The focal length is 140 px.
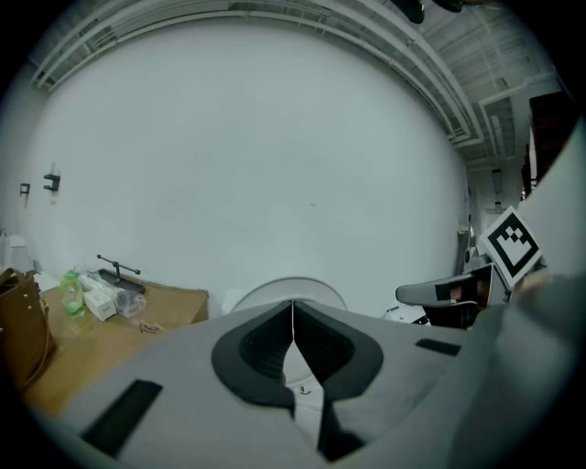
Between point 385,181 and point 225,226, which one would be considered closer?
point 225,226

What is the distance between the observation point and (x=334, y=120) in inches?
21.83

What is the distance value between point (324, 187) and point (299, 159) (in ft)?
0.51

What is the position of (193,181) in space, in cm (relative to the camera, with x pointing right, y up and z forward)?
(-36.4, 19.6, 43.2)

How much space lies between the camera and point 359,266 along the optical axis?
646mm

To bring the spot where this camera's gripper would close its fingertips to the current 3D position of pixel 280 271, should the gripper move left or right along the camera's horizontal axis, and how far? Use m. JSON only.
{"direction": "left", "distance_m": 0.054}

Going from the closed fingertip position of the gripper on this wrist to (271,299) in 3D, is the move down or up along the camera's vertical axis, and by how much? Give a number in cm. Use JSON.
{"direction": "down", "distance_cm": 10.2}

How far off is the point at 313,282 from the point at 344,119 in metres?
0.78

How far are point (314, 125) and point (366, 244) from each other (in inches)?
24.62

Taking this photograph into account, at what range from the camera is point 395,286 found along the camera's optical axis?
74.6 centimetres

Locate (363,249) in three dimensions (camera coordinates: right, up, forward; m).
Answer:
(0.353, -0.075, 0.644)

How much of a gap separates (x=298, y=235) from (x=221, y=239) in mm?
299

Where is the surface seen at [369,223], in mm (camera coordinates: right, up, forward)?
(390, 59, 645)

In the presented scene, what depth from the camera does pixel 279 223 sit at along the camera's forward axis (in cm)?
53.0

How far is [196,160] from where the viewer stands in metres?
0.43

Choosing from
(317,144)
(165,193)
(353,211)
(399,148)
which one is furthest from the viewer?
(399,148)

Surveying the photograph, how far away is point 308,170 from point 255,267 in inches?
17.61

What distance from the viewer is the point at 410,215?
0.74m

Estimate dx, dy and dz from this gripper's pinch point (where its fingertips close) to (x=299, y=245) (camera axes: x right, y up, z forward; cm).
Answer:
(2.3, 0.7, 44.7)

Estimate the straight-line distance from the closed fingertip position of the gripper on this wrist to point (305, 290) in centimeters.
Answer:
24.4

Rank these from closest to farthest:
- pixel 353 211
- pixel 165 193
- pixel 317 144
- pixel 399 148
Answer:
pixel 165 193
pixel 317 144
pixel 353 211
pixel 399 148

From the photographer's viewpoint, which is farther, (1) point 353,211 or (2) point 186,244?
(1) point 353,211

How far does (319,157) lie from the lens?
0.55 m

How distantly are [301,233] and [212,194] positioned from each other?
0.37 m

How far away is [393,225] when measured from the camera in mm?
698

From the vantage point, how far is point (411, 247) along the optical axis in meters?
0.77
